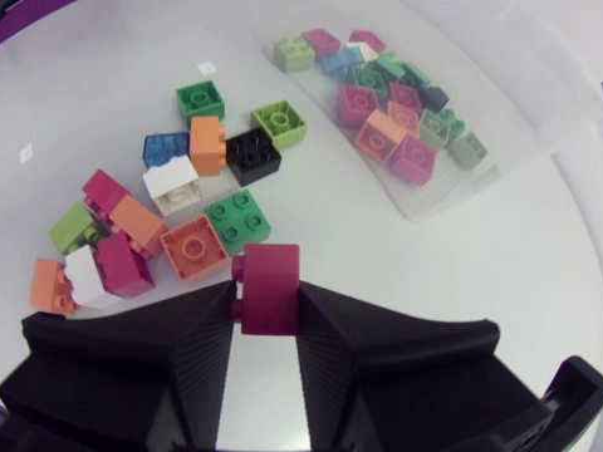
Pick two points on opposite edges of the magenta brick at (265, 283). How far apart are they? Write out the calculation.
Physical size ≈ 3.0 cm
Opposite edges: (265, 244), (265, 334)
Size in the image = 334 - 244 = 90 px
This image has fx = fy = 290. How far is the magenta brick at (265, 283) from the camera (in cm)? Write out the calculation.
Distance = focal length · physical size / size in the image = 290 · 3.0 / 90 = 9.7 cm
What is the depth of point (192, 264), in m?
0.163
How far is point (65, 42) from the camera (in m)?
0.268
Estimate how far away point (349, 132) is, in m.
0.228
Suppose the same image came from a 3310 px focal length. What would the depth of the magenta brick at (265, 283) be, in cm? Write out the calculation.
Distance = focal length · physical size / size in the image = 3310 · 3.0 / 90 = 110.3 cm
